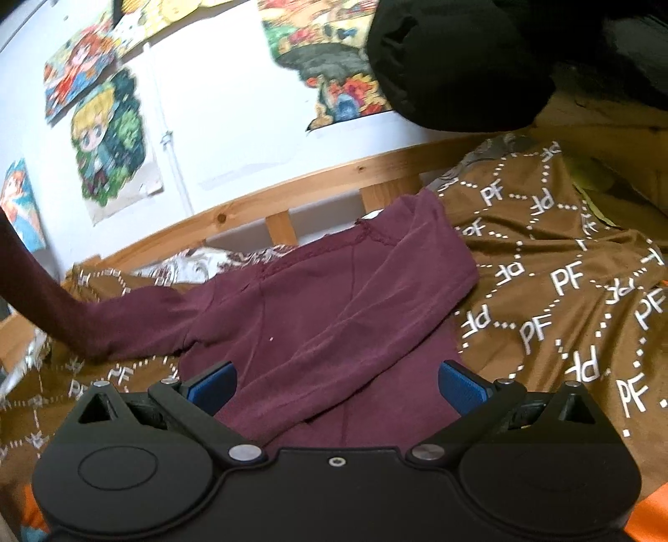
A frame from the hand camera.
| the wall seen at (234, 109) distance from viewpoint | 561 mm. |
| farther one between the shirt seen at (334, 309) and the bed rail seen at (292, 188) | The bed rail. |
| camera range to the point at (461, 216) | 375 mm. |
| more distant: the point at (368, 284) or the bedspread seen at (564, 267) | The point at (368, 284). |
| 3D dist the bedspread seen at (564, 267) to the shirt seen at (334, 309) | 257 mm. |
